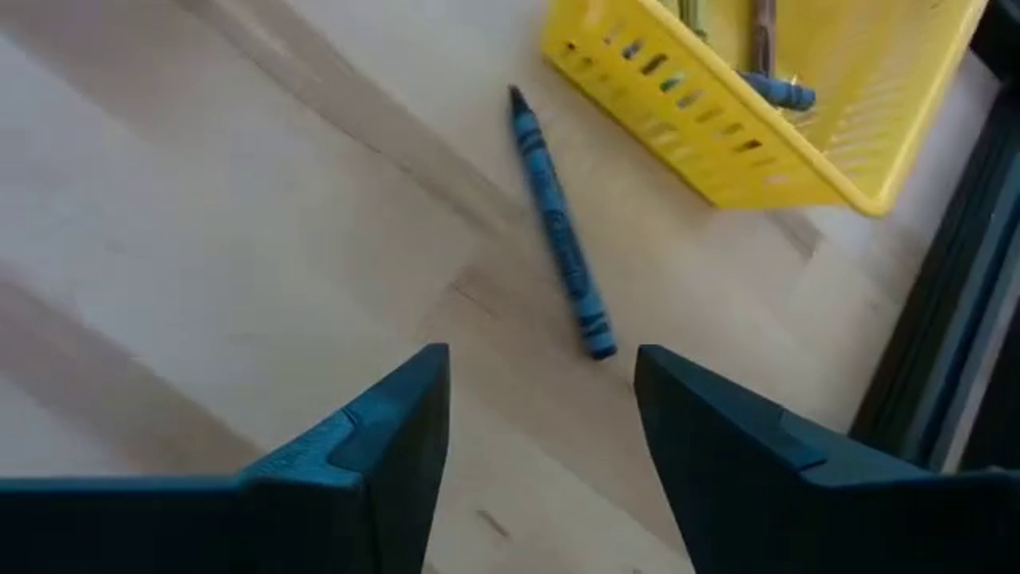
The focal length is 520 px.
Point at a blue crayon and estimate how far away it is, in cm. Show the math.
Position in the image: (547, 192)
Edge pixels: (510, 87), (605, 356)
Apparent size = √((605 - 510)² + (356 - 87)²) = 285 px
Actual size ≈ 9.3 cm
Distance = focal length · actual size / apparent size = 520 · 9.3 / 285 = 17.0 cm
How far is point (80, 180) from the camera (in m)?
0.134
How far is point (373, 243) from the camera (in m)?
0.153
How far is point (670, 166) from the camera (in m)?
0.184
